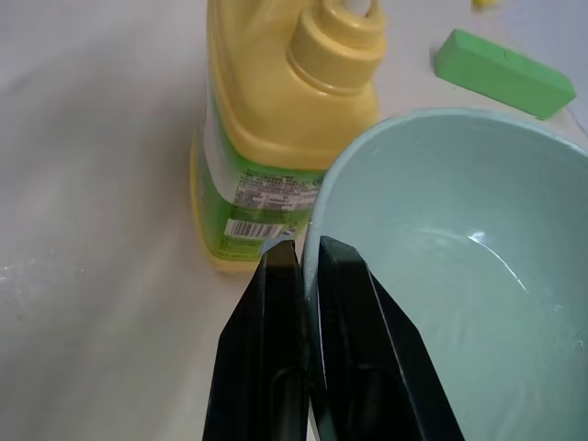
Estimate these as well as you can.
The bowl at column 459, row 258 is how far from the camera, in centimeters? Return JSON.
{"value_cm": 14.1}
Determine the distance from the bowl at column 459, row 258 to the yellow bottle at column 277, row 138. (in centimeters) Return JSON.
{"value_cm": 8.5}
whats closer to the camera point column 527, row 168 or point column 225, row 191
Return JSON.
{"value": "point column 527, row 168"}
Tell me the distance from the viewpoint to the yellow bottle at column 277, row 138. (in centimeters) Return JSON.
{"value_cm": 12.4}
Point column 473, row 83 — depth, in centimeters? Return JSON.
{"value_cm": 45.3}
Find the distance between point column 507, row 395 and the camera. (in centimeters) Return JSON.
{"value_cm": 12.5}
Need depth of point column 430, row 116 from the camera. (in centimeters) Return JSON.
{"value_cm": 10.8}
